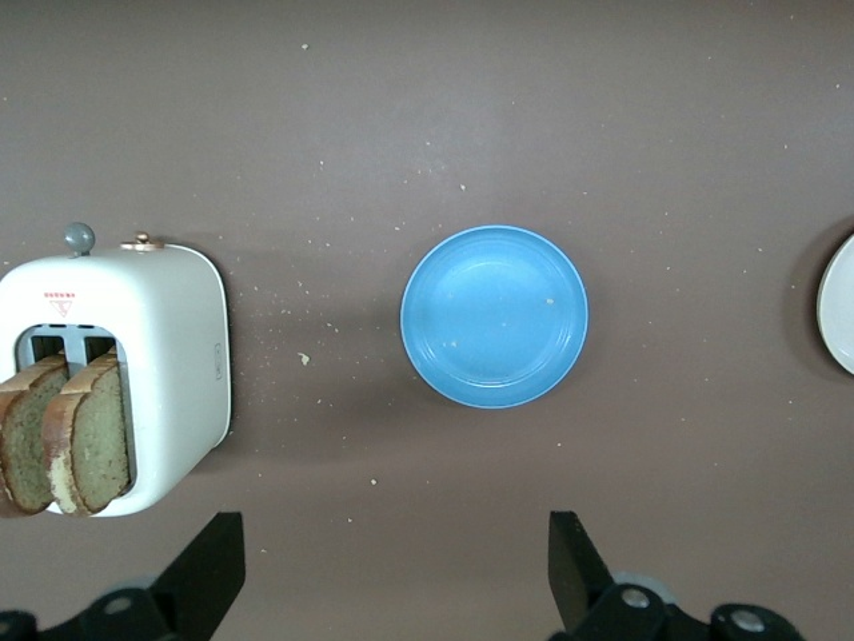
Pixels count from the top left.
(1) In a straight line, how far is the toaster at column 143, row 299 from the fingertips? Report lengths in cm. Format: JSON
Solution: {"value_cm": 34.1}
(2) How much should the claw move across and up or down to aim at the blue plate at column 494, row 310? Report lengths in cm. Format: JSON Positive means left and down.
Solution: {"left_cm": -7.8, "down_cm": -4.4}
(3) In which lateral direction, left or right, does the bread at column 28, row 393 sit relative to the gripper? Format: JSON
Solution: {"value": "left"}
